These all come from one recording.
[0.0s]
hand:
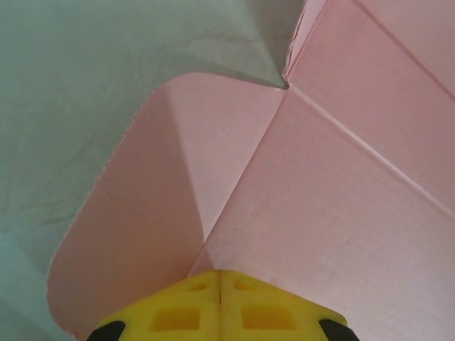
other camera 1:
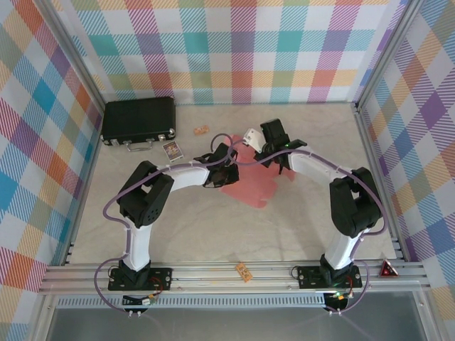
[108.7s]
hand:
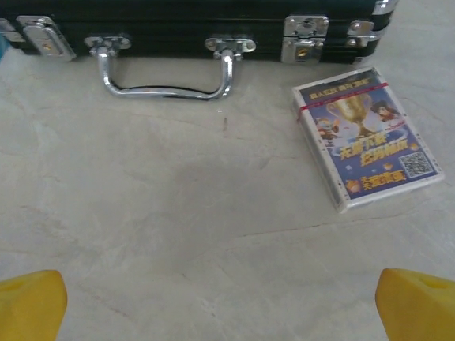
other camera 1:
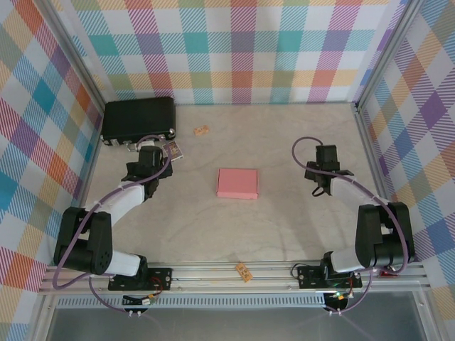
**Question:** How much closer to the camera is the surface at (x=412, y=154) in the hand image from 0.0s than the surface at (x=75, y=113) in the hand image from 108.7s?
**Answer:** 12.9 cm

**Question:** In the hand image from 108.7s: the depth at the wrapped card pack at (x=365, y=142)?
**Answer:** 19.2 cm

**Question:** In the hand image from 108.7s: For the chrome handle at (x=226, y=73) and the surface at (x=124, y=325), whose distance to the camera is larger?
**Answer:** The chrome handle at (x=226, y=73)

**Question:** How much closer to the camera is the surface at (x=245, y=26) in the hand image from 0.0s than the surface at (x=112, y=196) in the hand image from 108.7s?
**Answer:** 11.9 cm

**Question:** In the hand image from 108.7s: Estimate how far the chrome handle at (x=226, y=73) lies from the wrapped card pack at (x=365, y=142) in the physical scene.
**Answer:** 10.4 cm

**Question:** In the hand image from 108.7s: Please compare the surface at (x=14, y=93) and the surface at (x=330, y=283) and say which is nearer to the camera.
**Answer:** The surface at (x=330, y=283)

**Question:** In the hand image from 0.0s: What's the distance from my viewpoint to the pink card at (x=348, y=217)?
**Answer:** 10.6 cm

